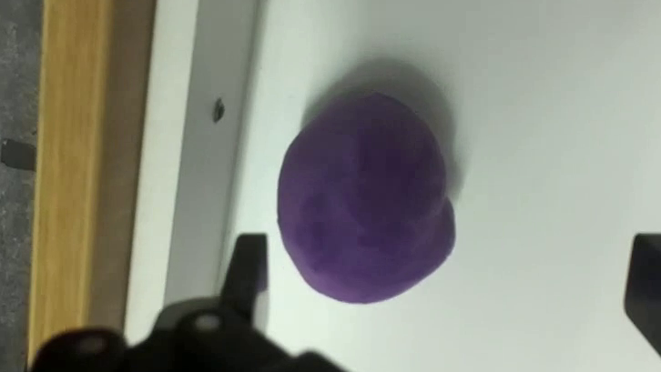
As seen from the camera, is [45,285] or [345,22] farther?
[345,22]

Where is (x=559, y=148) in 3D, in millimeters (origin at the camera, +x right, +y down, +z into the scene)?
(102, -17, 300)

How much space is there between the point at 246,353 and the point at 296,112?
206 millimetres

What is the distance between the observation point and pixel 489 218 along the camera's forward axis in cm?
31.5

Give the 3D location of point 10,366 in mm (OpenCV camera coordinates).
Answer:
(-619, 349, 1286)

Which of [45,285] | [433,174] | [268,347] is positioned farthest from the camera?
[433,174]

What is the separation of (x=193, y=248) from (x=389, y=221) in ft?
0.25

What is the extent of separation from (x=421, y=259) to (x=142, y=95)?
0.438 ft

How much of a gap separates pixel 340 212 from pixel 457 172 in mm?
72

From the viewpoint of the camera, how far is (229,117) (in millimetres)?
256

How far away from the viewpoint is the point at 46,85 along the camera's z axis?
175mm

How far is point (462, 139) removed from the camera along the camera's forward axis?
303mm

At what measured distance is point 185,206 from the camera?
0.22 m

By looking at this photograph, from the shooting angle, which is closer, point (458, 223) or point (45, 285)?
point (45, 285)

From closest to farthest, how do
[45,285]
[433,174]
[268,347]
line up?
[268,347] → [45,285] → [433,174]

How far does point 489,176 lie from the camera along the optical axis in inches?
12.12

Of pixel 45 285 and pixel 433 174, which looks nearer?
pixel 45 285

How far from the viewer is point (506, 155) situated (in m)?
0.30

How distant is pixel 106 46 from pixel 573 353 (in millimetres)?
269

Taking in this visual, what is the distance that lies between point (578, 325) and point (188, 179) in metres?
0.21

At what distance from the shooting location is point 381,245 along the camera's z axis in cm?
26.7

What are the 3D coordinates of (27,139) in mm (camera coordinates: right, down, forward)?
(-511, -79, 1115)

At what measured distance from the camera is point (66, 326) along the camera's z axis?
194 millimetres
